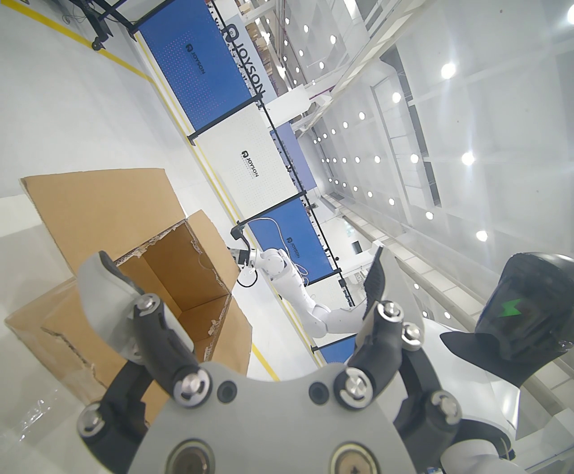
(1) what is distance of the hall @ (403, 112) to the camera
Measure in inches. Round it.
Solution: 184 in
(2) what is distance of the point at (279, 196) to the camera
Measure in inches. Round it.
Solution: 124 in
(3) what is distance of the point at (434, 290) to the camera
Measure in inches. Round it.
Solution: 200 in
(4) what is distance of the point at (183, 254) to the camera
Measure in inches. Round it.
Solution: 21 in
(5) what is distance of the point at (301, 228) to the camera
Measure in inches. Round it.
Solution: 129 in
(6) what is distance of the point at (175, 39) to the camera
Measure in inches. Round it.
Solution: 102 in
